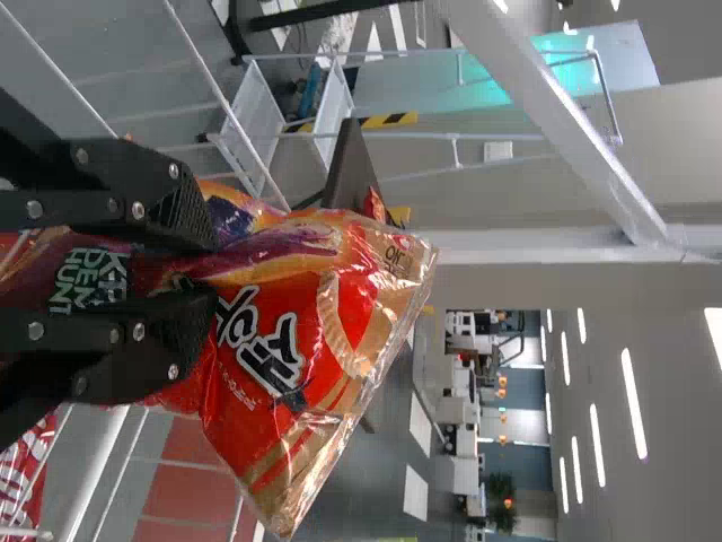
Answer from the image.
### I'd like the distance from the camera to the spot at column 648, row 108. [m]
1.72

### I'd like to know which is nearer the camera: the spot at column 314, row 35 or the spot at column 384, row 122.
spot at column 384, row 122

### Find which of the spot at column 643, row 113 and the spot at column 394, row 122 lies farther from the camera.
spot at column 394, row 122

### How far away from the viewer does the spot at column 45, row 508 sit in m?
0.23

### Tell me how far into the scene the spot at column 476, row 213 sits, measured from the camera. [m]
1.76

### From the spot at column 394, row 122, how far is the spot at column 648, row 108 in m?
1.04

